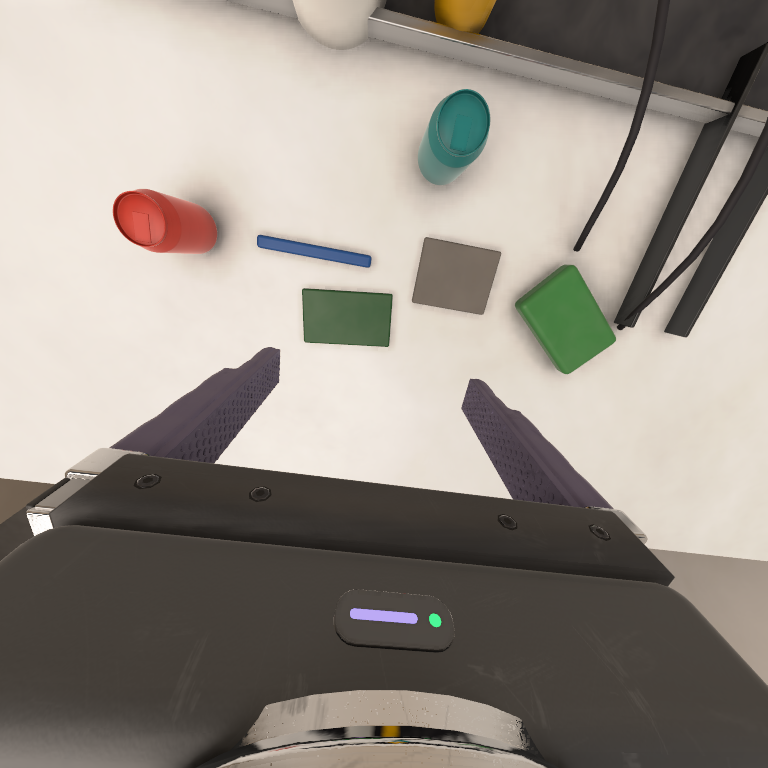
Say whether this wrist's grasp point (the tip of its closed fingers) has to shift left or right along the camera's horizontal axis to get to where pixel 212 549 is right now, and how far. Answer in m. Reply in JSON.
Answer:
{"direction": "left", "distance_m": 0.024}

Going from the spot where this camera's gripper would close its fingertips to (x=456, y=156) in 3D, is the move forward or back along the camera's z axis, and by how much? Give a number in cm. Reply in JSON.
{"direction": "forward", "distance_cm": 5.5}

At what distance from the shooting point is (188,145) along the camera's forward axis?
1.091 ft

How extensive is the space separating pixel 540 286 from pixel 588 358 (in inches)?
4.85

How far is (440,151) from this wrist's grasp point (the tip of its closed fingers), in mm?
217

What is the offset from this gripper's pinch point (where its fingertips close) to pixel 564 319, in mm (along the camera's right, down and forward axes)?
(239, -80, 181)

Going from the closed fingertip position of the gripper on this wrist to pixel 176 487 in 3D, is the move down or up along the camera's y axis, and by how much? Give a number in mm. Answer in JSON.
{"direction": "down", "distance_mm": 25}

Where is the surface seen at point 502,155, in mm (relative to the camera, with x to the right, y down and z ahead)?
(135, -260, 345)

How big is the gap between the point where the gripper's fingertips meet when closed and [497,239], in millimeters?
287

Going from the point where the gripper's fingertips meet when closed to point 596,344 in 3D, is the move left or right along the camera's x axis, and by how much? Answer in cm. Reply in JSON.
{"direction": "right", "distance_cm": 29.0}

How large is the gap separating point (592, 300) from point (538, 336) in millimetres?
74

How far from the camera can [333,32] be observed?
283mm

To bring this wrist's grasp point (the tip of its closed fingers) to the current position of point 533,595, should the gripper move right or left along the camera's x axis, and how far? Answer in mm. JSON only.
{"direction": "right", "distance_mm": 34}

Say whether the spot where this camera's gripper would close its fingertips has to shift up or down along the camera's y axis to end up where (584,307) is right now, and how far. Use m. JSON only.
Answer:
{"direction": "up", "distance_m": 0.094}

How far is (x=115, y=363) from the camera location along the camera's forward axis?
16.69 inches

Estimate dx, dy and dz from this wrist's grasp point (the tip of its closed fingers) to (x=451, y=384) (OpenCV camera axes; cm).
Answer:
(10.7, 0.3, 24.3)

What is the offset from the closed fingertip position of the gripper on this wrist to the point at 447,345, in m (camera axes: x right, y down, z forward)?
(0.096, -0.052, 0.220)

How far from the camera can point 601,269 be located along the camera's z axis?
1.296ft

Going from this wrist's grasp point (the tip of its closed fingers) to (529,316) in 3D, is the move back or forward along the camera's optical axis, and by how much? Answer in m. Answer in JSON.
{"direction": "forward", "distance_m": 0.180}
